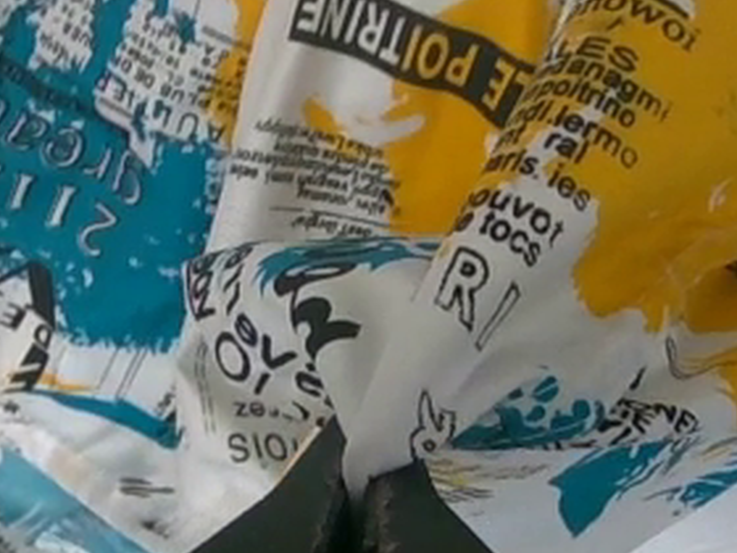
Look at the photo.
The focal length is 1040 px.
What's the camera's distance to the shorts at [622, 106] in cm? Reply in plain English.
Depth: 14.4 centimetres.
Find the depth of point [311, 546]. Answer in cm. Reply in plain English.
9.1 centimetres.
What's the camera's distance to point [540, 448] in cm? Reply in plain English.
It's 14.3 centimetres away.
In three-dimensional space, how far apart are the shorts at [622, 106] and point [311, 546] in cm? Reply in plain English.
I'd say 8.2 centimetres.
